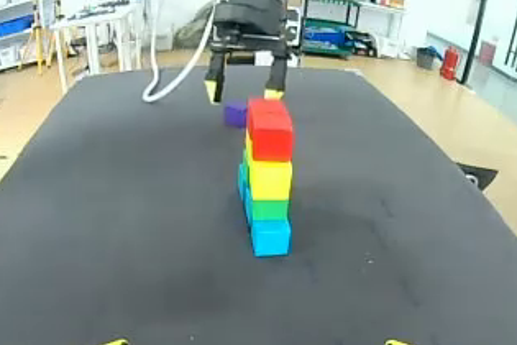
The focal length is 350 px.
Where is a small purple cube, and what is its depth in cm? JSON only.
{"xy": [235, 112], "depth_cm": 49.8}
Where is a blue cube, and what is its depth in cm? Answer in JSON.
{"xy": [271, 235], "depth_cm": 30.4}
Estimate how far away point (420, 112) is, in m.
2.692
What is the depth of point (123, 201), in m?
0.361
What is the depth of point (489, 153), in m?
2.297
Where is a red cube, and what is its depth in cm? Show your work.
Location: (271, 133)
Endpoints: (248, 130), (292, 130)
Size in pixels = 292 - 248 = 44 px
Actual size ≈ 3.4 cm
Depth = focal length · actual size / size in pixels = 350 · 3.4 / 44 = 27.0 cm
